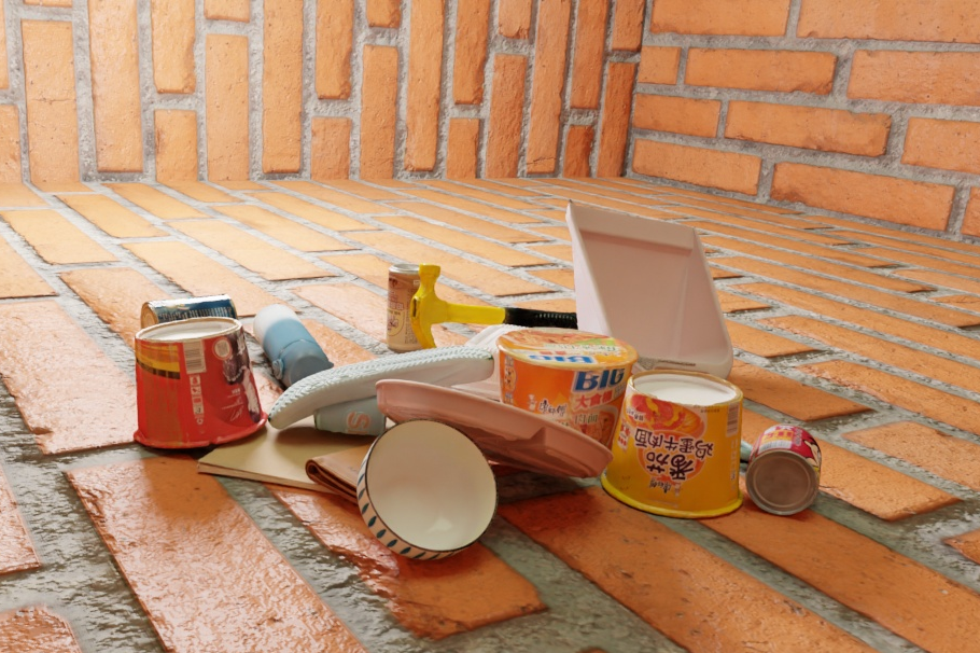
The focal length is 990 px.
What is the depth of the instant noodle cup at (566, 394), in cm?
105.7
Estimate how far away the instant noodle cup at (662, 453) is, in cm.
96.0
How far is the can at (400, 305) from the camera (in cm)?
137.8
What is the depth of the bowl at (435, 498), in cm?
82.4
